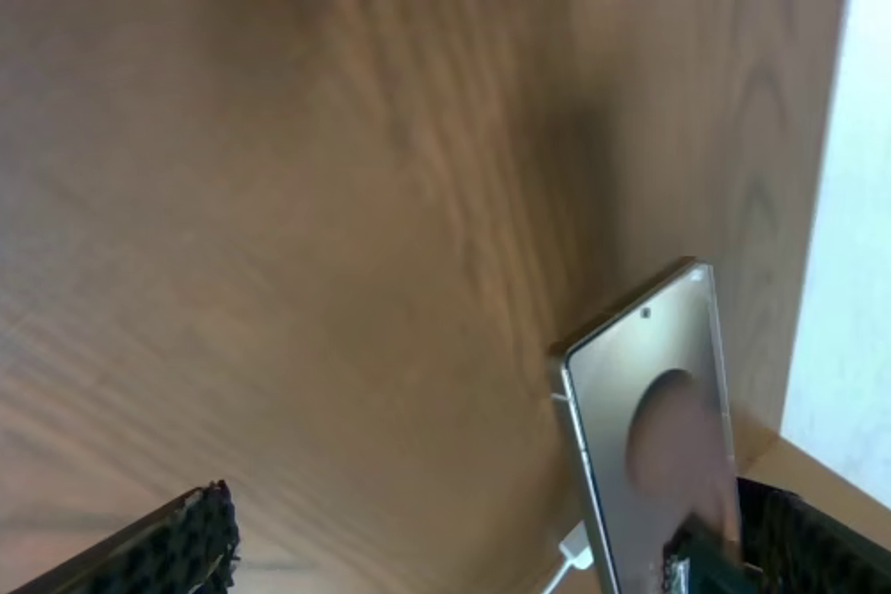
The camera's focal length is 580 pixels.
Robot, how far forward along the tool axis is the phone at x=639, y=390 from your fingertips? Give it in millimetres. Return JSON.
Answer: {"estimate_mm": 84}
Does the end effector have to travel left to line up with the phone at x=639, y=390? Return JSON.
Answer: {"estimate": false}
